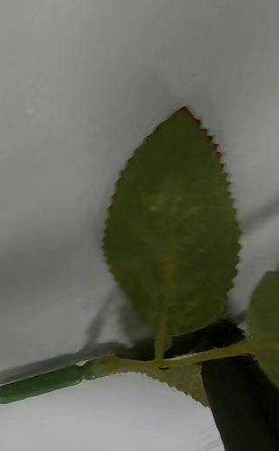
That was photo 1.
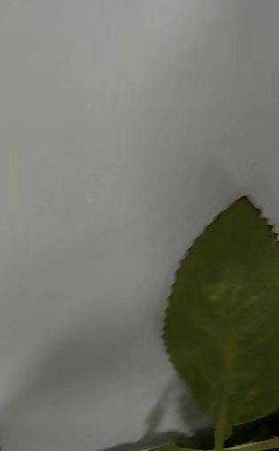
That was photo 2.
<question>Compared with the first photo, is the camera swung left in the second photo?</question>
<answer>yes</answer>
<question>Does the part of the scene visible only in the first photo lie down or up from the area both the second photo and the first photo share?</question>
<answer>down</answer>
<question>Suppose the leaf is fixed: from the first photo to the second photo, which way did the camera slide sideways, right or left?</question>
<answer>left</answer>
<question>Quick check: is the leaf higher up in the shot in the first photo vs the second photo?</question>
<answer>yes</answer>
